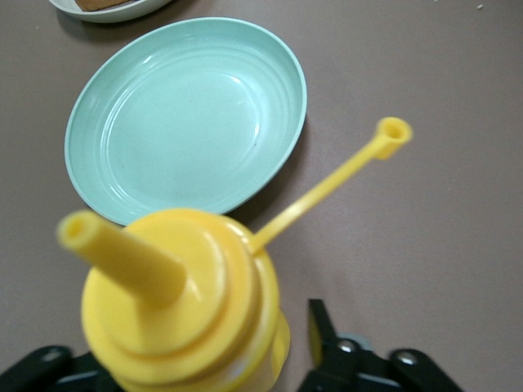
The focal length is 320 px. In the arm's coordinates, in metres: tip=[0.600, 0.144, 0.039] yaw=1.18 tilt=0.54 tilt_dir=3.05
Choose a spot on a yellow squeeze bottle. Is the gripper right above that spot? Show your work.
Yellow squeeze bottle: at (182, 316)
Spot straight below the gripper: (242, 312)
Gap right in the picture ≈ 0.006 m, after correcting for the viewing angle (in raw pixels, the point is left of the landing spot)
Gap up in the picture ≈ -0.005 m
Picture right, in the arm's axes = (cos(yaw), sin(yaw)) = (cos(1.18), sin(1.18)) = (0.381, 0.925)
Picture up, in the arm's axes = (-sin(yaw), cos(yaw)) = (-0.925, 0.381)
Move = gap right * picture right + gap up * picture up = 0.006 * (0.381, 0.925) + (-0.005) * (-0.925, 0.381) = (0.007, 0.004) m
Goal = tip + move = (0.600, 0.144) + (0.007, 0.004) = (0.607, 0.148) m
Distance to move = sqrt(0.007^2 + 0.004^2) = 0.008 m
Lined up (within 0.02 m)? 0.008 < 0.02, so yes
